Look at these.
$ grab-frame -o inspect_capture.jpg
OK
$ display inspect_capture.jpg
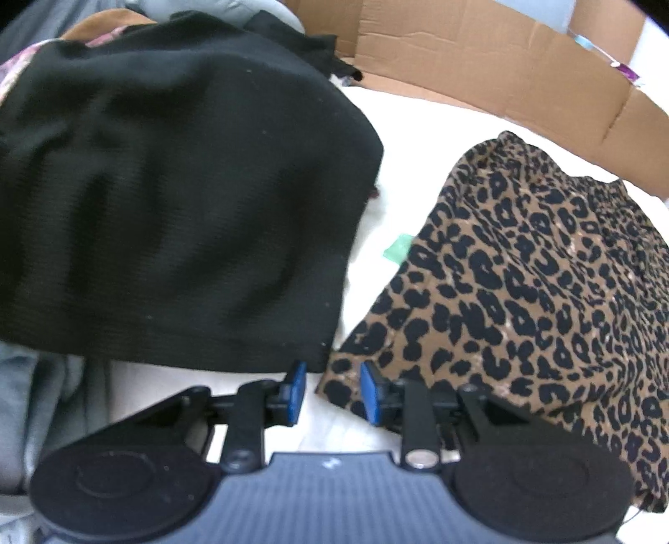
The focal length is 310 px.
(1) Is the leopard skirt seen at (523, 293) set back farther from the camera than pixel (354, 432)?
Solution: Yes
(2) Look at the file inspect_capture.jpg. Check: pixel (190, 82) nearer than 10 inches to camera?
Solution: Yes
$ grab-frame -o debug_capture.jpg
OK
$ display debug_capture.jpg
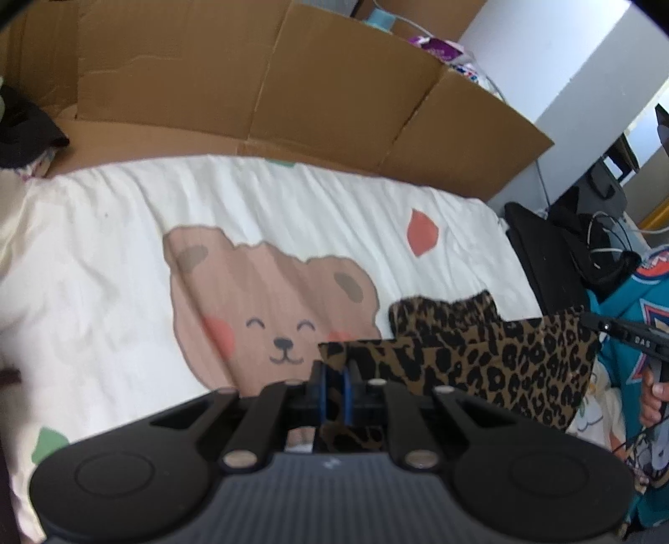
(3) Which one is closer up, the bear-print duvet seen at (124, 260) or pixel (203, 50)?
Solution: The bear-print duvet seen at (124, 260)
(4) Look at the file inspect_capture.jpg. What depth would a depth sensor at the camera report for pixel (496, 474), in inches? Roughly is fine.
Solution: 2 inches
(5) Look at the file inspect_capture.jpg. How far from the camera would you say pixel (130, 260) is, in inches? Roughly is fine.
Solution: 5 inches
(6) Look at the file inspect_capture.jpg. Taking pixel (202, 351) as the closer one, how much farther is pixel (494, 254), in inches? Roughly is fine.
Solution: 3 inches
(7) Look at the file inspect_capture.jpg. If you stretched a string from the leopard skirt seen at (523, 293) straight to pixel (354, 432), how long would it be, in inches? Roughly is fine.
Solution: 6 inches
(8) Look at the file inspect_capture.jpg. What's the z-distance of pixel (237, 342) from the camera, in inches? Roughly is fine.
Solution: 6 inches
